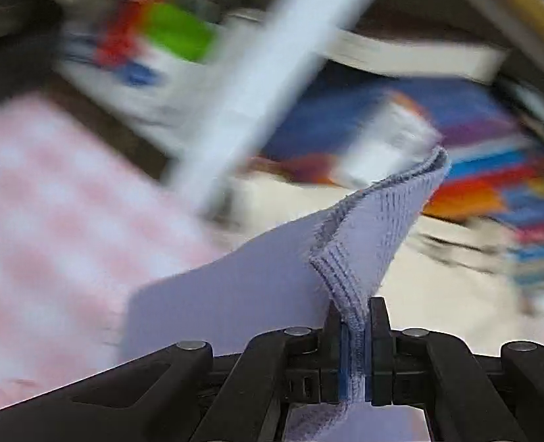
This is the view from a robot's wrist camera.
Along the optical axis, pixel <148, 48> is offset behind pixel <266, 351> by 34.8 centimeters.
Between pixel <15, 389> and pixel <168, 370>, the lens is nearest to pixel <168, 370>.
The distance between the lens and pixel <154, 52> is 44.7 centimeters.
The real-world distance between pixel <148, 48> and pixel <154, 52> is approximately 0.7 centimeters.
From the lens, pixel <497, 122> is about 44.3 centimeters away.
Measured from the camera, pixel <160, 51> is 44.7 centimeters away.
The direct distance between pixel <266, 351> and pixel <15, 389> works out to 21.8 centimeters.
